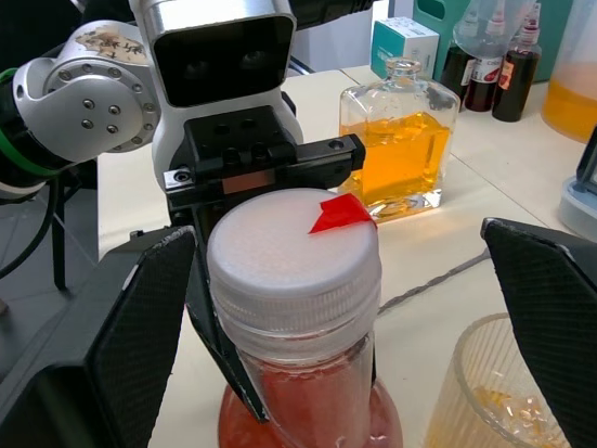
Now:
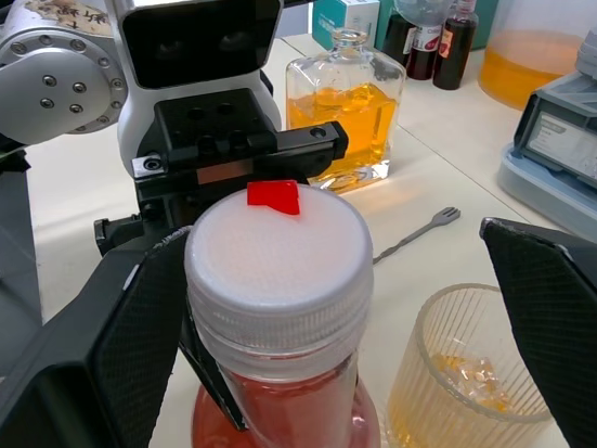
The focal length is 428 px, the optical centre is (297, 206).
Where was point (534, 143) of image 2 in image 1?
out of view
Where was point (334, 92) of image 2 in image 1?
[386, 120]
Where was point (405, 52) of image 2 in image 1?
[464, 83]
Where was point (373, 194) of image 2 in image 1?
[423, 223]
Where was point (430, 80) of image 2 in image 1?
[489, 112]
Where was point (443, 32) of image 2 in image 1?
[504, 63]
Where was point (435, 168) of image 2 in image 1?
[489, 200]
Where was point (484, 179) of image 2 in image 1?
[543, 213]
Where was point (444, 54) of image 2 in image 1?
[504, 86]
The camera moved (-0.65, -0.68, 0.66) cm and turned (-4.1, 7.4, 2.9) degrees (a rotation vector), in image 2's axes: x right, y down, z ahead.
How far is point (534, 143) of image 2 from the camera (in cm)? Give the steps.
Same point in image 1: out of view, so can't triangulate
Estimated depth ≈ 39.8 cm
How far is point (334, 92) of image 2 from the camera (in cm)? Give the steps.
Same point in image 1: (386, 120)
Lens distortion: small
With the camera's turn undone = (386, 120) rotated by (4.1, -7.4, -2.9) degrees = (325, 86)
Disparity in x = 325 - 334 = -9 px, too small to triangulate
Estimated depth ≈ 35.1 cm
